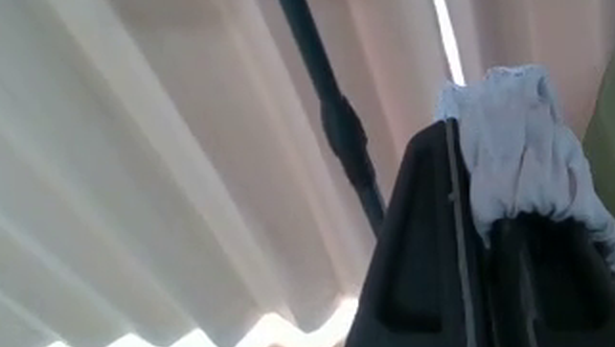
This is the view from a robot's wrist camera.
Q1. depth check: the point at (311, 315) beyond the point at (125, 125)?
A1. yes

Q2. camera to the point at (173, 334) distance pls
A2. about 1.38 meters

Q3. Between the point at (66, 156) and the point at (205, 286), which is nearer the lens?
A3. the point at (66, 156)

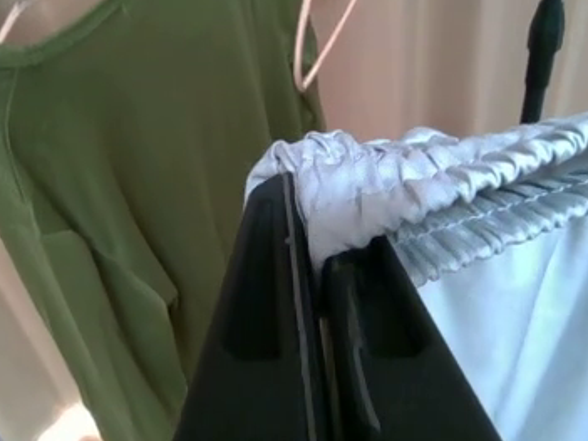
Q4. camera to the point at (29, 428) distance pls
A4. about 1.03 meters

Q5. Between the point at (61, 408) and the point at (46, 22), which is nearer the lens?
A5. the point at (46, 22)

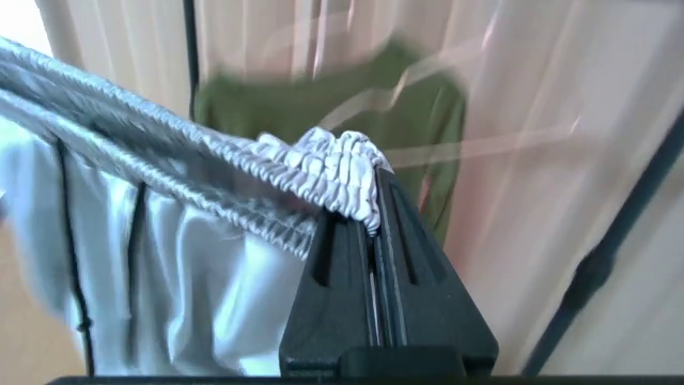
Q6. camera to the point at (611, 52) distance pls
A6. about 0.53 meters

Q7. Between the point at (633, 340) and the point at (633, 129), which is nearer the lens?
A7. the point at (633, 129)

